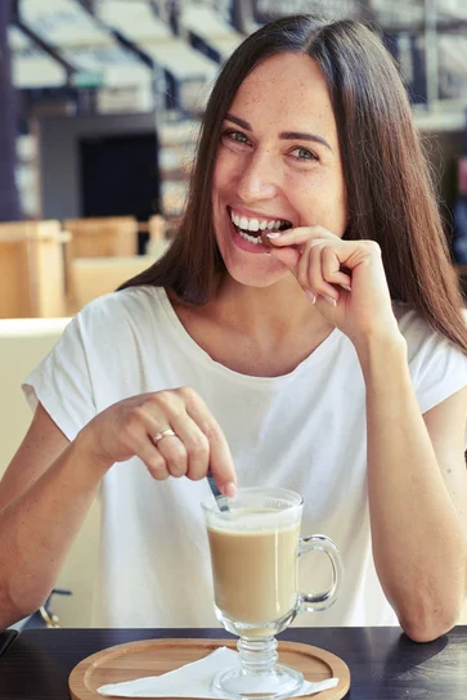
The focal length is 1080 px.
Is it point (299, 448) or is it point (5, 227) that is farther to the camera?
point (5, 227)

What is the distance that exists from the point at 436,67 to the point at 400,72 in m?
9.53

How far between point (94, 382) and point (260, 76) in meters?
0.51

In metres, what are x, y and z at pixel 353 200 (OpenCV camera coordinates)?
(0.18, -0.22, 1.60)

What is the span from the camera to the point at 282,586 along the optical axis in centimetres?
107

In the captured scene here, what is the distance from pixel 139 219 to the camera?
10.4 meters

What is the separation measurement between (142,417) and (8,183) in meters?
9.33

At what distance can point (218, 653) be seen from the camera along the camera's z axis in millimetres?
1149

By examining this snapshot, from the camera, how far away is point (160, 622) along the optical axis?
1552 millimetres

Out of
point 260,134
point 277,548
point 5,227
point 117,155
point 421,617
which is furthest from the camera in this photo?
point 117,155

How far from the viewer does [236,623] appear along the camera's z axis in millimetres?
1072

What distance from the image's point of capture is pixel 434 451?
58.2 inches

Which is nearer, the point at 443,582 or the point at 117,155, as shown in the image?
the point at 443,582

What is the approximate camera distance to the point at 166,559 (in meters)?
1.56

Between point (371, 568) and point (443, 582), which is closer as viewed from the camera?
point (443, 582)

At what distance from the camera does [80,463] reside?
1221 mm

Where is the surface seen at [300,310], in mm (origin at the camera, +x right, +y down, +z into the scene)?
(105, -62, 1702)

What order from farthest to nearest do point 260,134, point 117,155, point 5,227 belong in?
1. point 117,155
2. point 5,227
3. point 260,134

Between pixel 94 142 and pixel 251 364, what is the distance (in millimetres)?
9060

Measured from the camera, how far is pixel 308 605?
43.1 inches

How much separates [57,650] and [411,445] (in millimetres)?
491

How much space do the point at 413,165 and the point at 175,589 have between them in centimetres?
73

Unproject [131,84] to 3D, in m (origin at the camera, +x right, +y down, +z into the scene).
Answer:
(-0.98, -2.56, 10.45)
